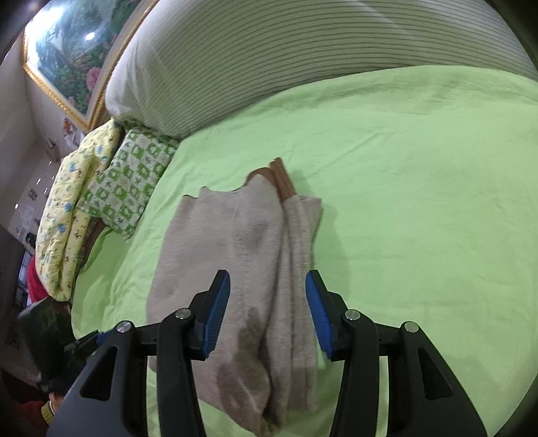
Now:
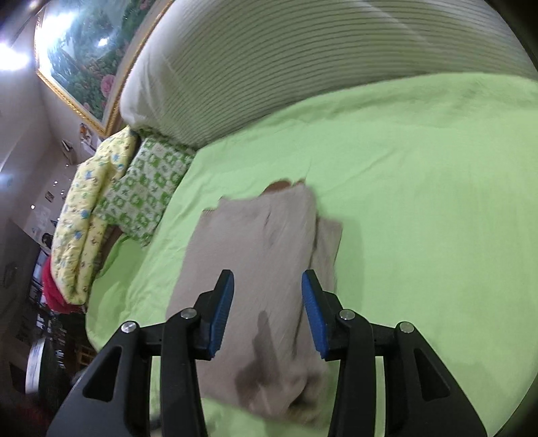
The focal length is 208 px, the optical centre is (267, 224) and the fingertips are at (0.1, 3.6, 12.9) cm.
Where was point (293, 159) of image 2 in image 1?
[276, 145]
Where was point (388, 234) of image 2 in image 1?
[368, 215]
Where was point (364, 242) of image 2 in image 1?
[344, 222]
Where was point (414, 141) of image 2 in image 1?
[395, 126]
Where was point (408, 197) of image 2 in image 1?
[387, 179]
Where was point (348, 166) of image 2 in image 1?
[329, 150]
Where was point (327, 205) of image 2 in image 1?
[307, 188]
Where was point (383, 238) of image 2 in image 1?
[363, 218]
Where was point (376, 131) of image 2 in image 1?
[357, 117]
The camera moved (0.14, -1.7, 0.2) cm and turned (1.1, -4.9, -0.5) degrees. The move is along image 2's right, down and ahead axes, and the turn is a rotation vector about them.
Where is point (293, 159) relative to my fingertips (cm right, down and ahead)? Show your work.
In image 1: (276, 145)
Lens distortion: too large to triangulate
Depth by eye ≈ 30.9 cm
Right of the camera ≈ 4.0 cm
Down from the camera ≈ -10.1 cm
Offset = (right, down, depth) − fingertips = (4.0, -10.1, 30.9) − (0.1, 3.6, 12.9) = (3.9, -13.7, 18.0) cm
Between the fingers? no
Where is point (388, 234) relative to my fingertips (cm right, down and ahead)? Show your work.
In image 1: (368, 215)
Lens distortion: too large to triangulate
Depth by eye ≈ 18.7 cm
Right of the camera ≈ 12.4 cm
Down from the camera ≈ 1.0 cm
Offset = (right, down, depth) − fingertips = (12.4, 1.0, 18.7) − (0.1, 3.6, 12.9) = (12.3, -2.6, 5.8) cm
Between the fingers? no
